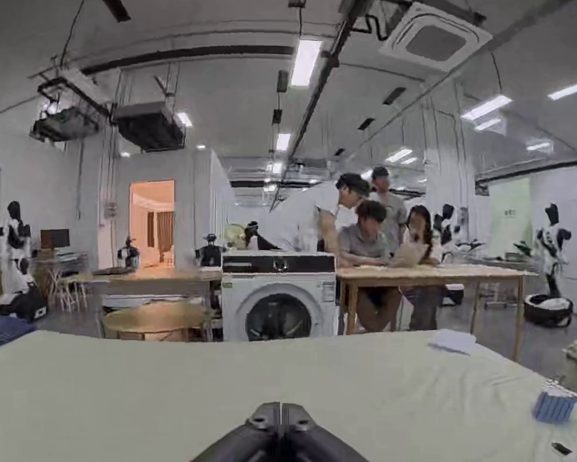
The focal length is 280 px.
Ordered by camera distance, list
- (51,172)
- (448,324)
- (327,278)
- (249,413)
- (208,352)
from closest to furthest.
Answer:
(249,413)
(208,352)
(327,278)
(448,324)
(51,172)

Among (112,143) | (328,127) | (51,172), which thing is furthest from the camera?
(328,127)

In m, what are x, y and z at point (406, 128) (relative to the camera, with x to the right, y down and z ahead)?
(3.279, -2.973, 7.261)

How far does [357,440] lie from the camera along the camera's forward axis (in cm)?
36.7

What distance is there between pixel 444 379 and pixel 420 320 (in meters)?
1.68

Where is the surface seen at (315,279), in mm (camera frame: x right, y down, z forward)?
(135, 239, 1394)

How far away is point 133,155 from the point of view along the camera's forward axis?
594.3 centimetres

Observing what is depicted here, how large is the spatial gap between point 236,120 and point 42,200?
590.5cm

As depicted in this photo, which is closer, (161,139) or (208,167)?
(161,139)

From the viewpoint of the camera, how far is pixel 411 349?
30.90 inches

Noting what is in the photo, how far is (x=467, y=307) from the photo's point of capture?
11.992 feet

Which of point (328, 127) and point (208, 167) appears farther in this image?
point (328, 127)

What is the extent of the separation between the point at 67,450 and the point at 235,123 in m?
9.03

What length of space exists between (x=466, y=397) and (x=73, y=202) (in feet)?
22.63

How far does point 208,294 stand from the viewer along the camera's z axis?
1.57 meters

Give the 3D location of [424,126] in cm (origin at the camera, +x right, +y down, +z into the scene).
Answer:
(344.9, -279.8, 646.9)

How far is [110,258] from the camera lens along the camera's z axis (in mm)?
5477

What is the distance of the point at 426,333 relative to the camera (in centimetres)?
93.8

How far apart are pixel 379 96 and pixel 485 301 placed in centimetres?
620.7

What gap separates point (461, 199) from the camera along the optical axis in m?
5.92

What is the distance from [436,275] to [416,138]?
662.3cm

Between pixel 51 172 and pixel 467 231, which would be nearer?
pixel 51 172

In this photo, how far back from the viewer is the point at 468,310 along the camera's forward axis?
352.4cm
